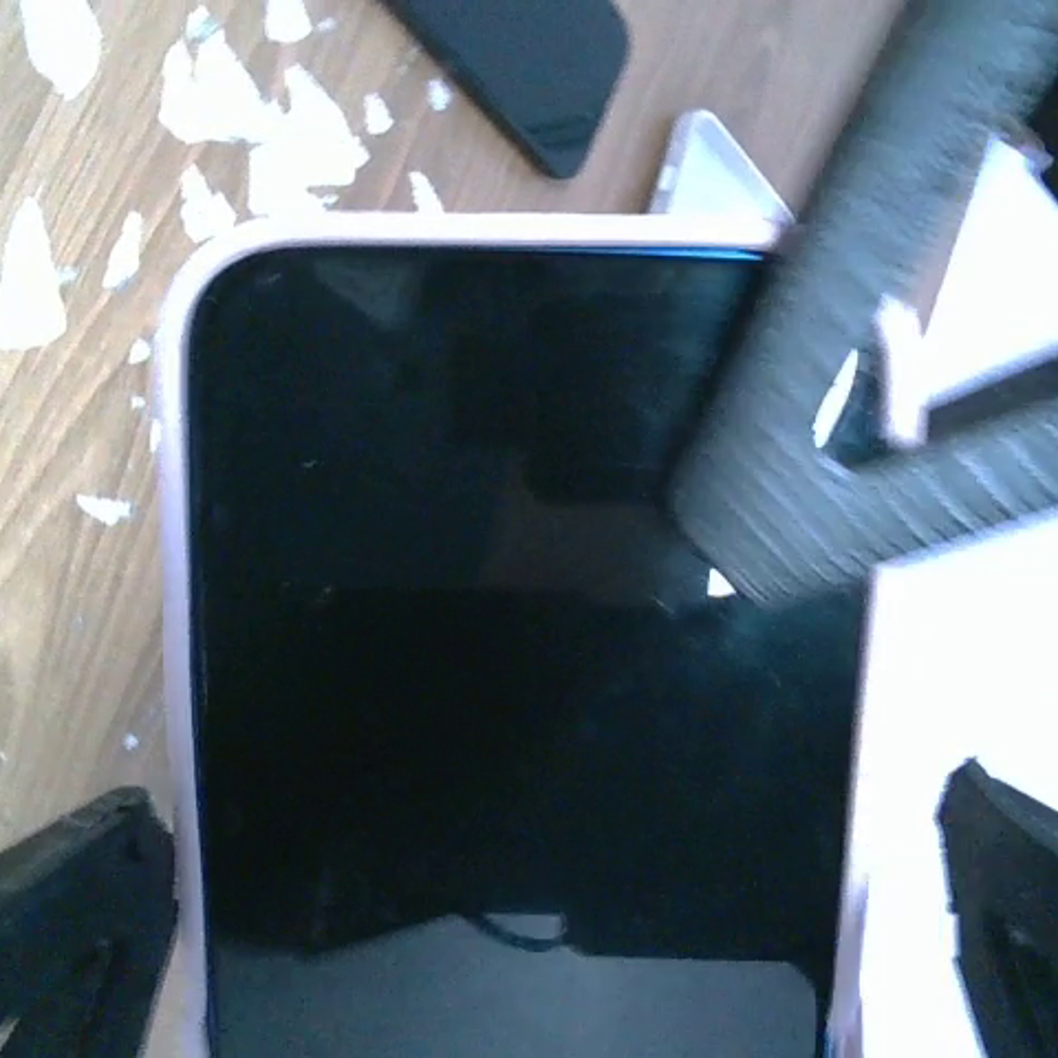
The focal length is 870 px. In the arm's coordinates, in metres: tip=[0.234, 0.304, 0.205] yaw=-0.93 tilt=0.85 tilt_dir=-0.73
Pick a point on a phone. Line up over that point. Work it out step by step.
Phone: pixel (514, 783)
Going straight down, the gripper lands at: (559, 828)
Gap right in the image ~ -0.005 m
Gap up in the image ~ 0.008 m
Image right, in the arm's axes = (cos(yaw), sin(yaw)) = (cos(-0.93), sin(-0.93)) = (0.598, -0.802)
Image up, in the arm's axes = (-sin(yaw), cos(yaw)) = (0.802, 0.598)
Move = gap right * image right + gap up * image up = -0.005 * (0.598, -0.802) + 0.008 * (0.802, 0.598) = (0.003, 0.009) m
Target = tip + move = (0.234, 0.304) + (0.003, 0.009) = (0.237, 0.313) m
Distance to move = sqrt(0.003**2 + 0.009**2) = 0.009 m
Already lined up (within 0.02 m)? 0.009 < 0.02, so yes
